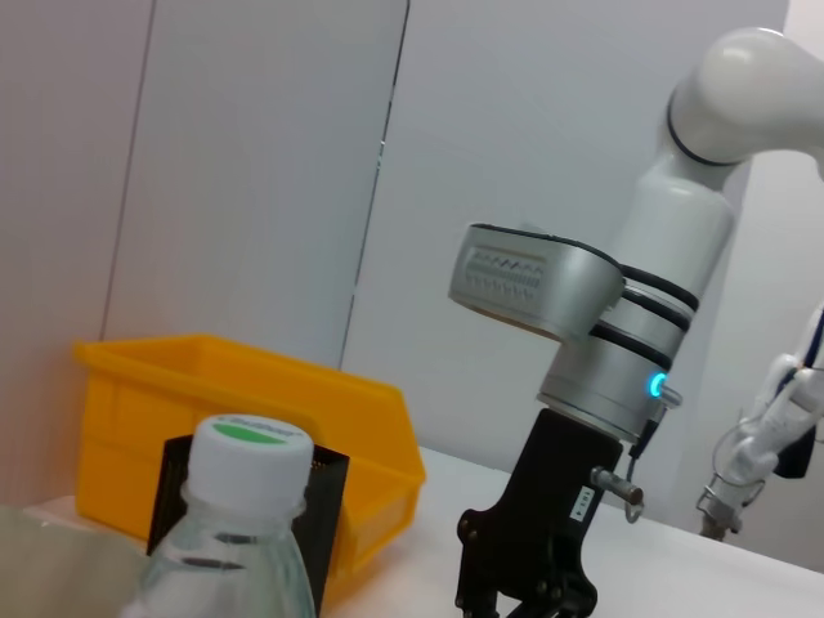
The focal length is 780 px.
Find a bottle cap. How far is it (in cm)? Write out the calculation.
Location: (250, 462)
Edge pixels: (190, 452), (308, 478)
Span in the image = √((308 - 190)² + (478 - 452)²) = 121 px
Actual span ≈ 3.2 cm
Distance = focal length · actual span / span in the image = 780 · 3.2 / 121 = 20.6 cm
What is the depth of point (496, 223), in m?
0.896
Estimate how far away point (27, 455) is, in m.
0.543
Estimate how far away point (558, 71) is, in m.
0.865
